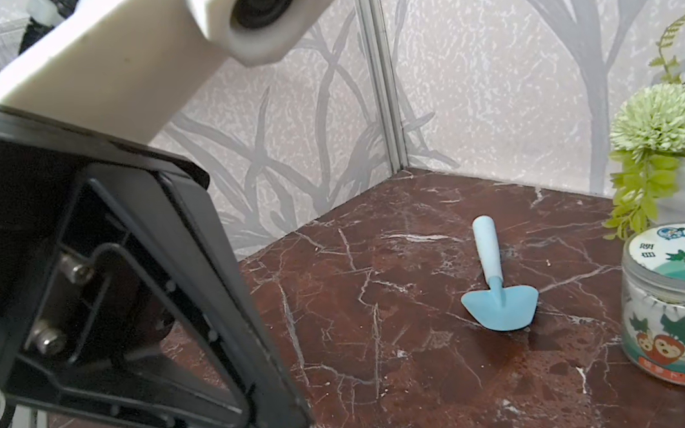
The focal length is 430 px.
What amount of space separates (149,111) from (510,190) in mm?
639

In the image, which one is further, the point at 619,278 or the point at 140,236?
the point at 619,278

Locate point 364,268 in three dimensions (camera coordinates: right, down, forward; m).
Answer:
(0.027, 0.073, 0.603)

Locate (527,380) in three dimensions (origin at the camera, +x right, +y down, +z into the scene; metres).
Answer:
(0.156, 0.134, 0.375)

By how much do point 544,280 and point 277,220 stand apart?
49.6 cm

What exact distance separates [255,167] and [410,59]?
0.343 m

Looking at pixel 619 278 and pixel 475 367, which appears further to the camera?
pixel 619 278

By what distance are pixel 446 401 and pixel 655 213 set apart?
0.216 m

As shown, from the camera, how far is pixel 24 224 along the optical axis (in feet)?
0.311

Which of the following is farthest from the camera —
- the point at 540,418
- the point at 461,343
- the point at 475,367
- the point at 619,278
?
the point at 619,278

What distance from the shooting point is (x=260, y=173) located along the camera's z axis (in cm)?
80.4

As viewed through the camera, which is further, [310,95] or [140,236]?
[310,95]

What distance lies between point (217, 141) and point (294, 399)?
2.281 ft

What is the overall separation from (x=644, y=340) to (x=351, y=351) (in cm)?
25.2

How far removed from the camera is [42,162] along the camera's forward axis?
9.2 cm

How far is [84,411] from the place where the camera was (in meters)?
0.105

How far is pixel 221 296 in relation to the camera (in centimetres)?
10.7

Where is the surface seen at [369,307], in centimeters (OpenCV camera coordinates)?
(3.0, 10.6, 52.0)

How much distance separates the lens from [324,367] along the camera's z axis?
0.447 meters

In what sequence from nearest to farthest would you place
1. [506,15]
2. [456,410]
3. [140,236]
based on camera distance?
[140,236]
[456,410]
[506,15]

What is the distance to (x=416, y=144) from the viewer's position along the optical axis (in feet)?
3.012

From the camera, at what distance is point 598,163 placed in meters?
0.643

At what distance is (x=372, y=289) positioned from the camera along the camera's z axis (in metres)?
0.552
